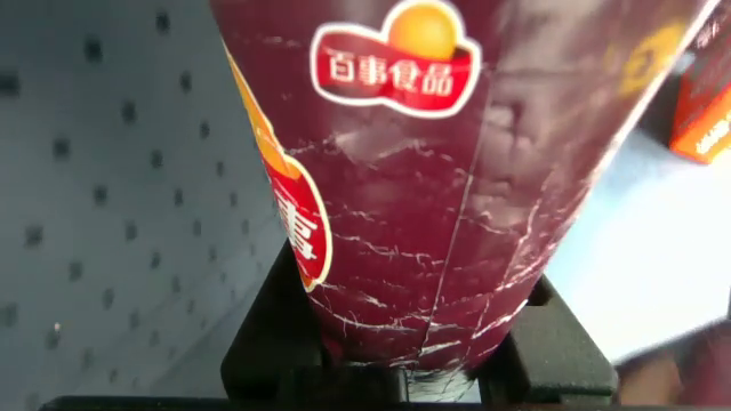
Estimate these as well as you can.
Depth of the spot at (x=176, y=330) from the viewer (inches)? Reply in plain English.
Around 8.2 inches.
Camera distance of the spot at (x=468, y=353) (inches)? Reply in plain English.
Approximately 3.0 inches.
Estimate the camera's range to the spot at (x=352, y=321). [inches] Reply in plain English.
Around 2.7 inches.
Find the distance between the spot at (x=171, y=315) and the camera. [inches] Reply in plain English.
Somewhere near 7.9 inches.
